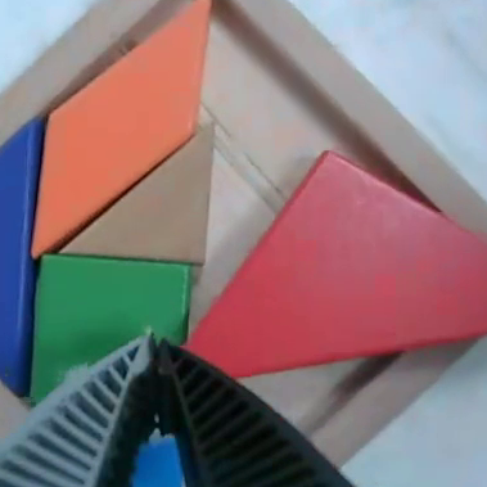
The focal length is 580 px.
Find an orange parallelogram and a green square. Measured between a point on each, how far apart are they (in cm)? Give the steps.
Orange parallelogram: pixel (120, 125), depth ≈ 13.3 cm
Green square: pixel (107, 311), depth ≈ 13.2 cm
Gap in the image plane ≈ 4.2 cm
Depth gap = 13.3 − 13.2 = 0.1 cm
Distance = √(gap in the image plane² + depth gap²) = √(4.2² + 0.1²) = 4.2 cm
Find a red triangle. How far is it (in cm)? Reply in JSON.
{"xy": [370, 273], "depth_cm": 12.5}
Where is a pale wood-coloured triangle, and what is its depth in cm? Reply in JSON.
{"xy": [153, 208], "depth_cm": 13.3}
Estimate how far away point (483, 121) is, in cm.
13.0
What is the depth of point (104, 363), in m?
0.117
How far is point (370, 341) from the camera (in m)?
0.125
